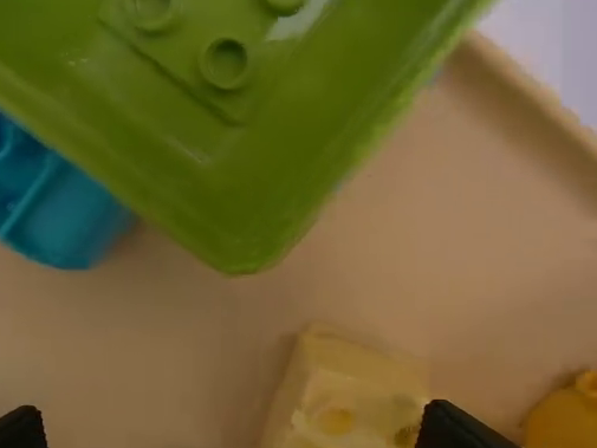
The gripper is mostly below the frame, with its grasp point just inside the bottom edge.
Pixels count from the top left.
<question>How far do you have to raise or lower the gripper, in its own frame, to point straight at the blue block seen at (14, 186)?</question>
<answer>4.5 centimetres up.</answer>
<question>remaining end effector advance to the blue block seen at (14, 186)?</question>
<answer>2.3 centimetres.</answer>
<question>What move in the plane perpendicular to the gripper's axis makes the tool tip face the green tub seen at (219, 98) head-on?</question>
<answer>0.3 centimetres left; 6.2 centimetres up.</answer>
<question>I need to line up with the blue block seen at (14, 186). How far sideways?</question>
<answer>4.6 centimetres left.</answer>
